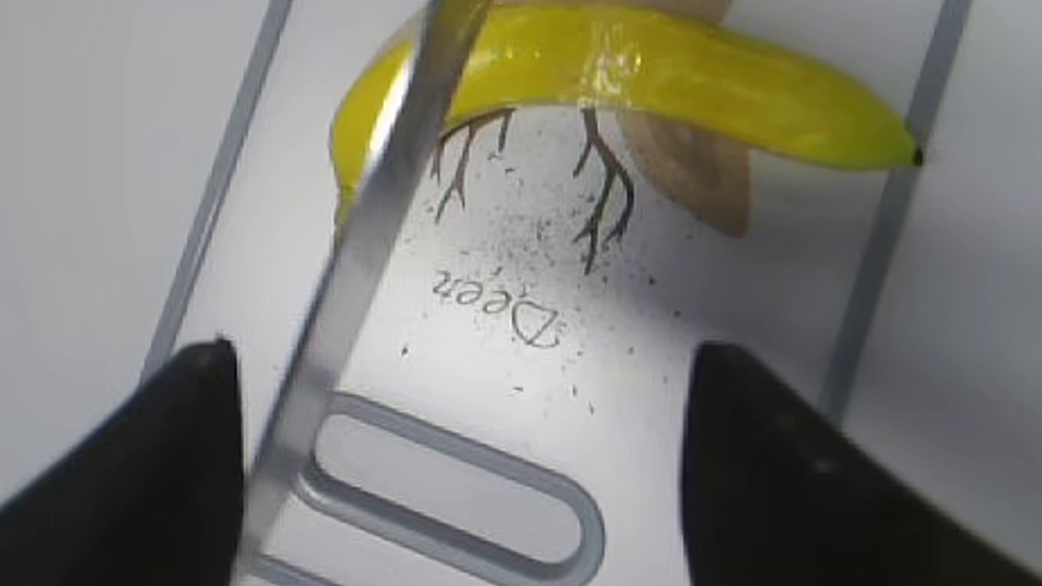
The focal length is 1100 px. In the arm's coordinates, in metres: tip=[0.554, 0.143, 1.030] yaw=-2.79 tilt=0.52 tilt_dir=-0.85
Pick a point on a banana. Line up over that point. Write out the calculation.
Banana: pixel (727, 82)
Spot straight below the gripper: (600, 326)
Offset right in the picture ≈ 0.040 m
Offset up in the picture ≈ 0.075 m
Picture right, in the arm's axes = (cos(yaw), sin(yaw)) = (cos(-2.79), sin(-2.79)) = (-0.939, -0.344)
Picture up, in the arm's axes = (-sin(yaw), cos(yaw)) = (0.344, -0.939)
Move = offset right * picture right + offset up * picture up = 0.040 * (-0.939, -0.344) + 0.075 * (0.344, -0.939) = (-0.012, -0.084) m
Goal = tip + move = (0.554, 0.143) + (-0.012, -0.084) = (0.542, 0.059) m
Length of the move = sqrt((-0.012)^2 + (-0.084)^2) = 0.085 m
Lined up already (within 0.02 m)? 0.085 >= 0.02, so no
